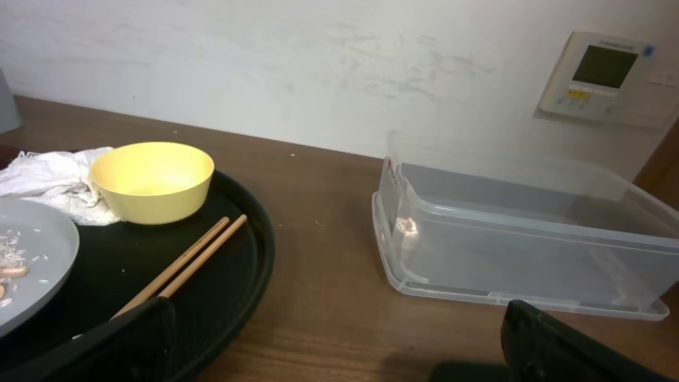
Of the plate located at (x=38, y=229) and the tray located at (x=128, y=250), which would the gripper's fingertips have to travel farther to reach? The plate
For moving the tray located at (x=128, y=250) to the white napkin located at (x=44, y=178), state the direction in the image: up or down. Up
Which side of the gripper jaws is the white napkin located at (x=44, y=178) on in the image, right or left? Left
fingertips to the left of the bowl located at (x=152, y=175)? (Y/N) N
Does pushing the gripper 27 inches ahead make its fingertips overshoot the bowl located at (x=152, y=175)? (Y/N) Y
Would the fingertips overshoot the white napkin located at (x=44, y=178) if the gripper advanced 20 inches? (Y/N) Y
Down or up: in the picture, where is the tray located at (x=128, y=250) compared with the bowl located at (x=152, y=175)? Down
